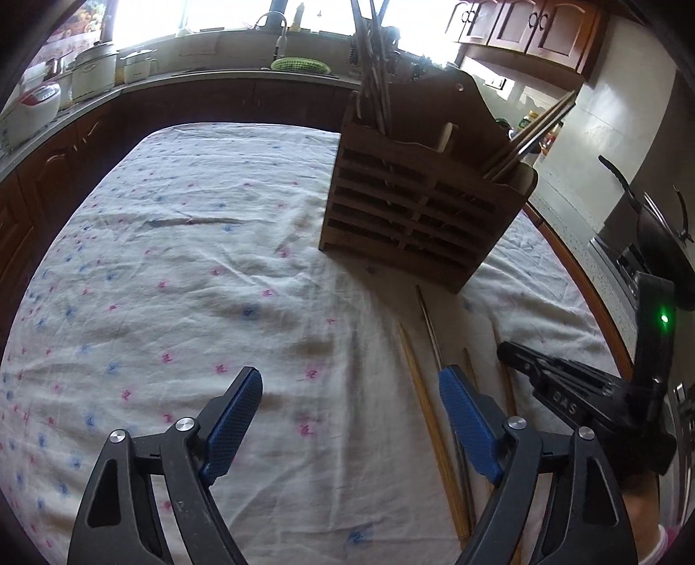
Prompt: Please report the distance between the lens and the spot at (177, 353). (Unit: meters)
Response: Estimated at 0.143 m.

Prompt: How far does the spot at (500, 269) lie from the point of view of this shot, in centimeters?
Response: Its depth is about 29.7 cm.

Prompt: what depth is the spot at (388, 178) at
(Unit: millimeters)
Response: 176 mm, roughly.

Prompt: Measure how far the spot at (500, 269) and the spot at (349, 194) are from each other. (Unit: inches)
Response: Straight line: 8.6 in.

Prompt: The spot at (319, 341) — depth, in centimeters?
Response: 17.7 cm or so.

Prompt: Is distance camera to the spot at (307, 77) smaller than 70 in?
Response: Yes.

